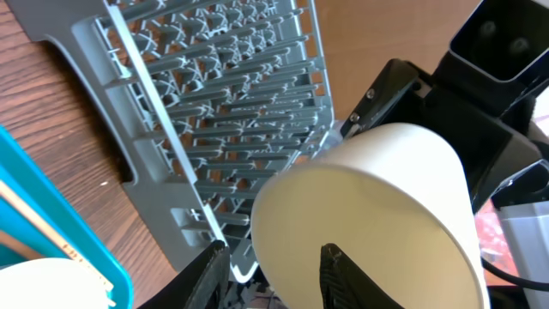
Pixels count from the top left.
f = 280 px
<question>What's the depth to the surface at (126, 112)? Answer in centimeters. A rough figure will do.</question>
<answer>I'd estimate 26 centimeters.</answer>
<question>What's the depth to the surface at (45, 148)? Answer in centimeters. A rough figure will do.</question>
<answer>I'd estimate 25 centimeters.</answer>
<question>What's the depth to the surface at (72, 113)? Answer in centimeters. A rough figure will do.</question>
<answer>I'd estimate 27 centimeters.</answer>
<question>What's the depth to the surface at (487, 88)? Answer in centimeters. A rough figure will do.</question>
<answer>I'd estimate 17 centimeters.</answer>
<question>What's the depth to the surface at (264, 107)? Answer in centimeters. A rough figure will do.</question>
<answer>I'd estimate 57 centimeters.</answer>
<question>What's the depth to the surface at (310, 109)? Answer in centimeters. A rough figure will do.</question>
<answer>I'd estimate 69 centimeters.</answer>
